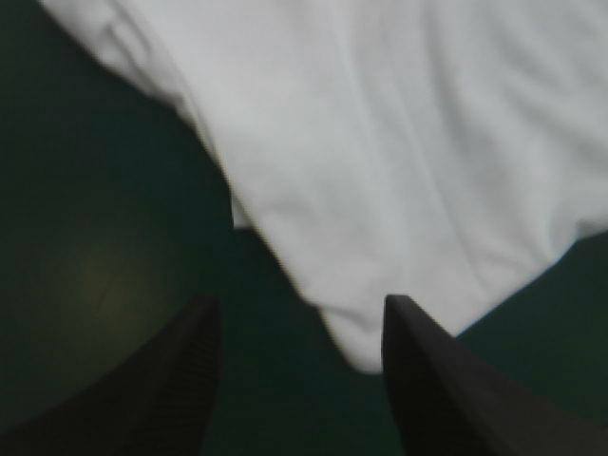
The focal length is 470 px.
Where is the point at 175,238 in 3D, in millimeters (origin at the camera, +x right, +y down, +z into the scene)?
(-65, 18, 247)

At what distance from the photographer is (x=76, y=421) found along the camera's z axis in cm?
6.6

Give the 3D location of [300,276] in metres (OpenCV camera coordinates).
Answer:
(0.000, 0.037, 0.241)

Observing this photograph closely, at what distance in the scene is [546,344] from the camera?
0.828ft

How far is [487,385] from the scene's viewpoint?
7.7cm

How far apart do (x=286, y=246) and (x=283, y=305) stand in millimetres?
33

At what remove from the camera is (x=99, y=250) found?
24.4cm

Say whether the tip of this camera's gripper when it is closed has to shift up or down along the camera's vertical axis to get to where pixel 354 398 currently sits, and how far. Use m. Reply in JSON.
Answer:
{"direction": "down", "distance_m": 0.070}

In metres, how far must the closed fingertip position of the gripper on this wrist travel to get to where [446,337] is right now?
0.04

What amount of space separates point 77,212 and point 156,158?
1.90 inches

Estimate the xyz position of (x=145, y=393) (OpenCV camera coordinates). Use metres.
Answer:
(-0.024, 0.030, 0.074)

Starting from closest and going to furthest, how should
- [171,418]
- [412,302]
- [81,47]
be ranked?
1. [171,418]
2. [412,302]
3. [81,47]

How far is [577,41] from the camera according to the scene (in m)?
0.25

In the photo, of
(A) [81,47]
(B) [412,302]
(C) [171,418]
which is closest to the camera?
(C) [171,418]

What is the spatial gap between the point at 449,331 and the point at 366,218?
0.07 m

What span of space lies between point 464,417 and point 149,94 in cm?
21.7

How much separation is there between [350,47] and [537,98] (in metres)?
0.10

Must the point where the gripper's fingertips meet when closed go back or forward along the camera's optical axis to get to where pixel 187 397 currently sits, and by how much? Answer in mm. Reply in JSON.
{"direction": "back", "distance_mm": 29}

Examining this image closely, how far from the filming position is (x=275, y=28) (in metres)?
0.24

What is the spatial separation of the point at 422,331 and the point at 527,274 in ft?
0.60

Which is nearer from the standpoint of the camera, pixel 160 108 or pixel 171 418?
pixel 171 418

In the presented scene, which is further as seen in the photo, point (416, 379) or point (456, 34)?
point (456, 34)

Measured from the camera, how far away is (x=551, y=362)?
0.25 metres

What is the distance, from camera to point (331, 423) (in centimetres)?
24.7

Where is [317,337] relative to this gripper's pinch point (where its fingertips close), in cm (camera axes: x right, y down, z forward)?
(0.8, 3.9, 12.9)

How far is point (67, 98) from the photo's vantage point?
24.0 centimetres
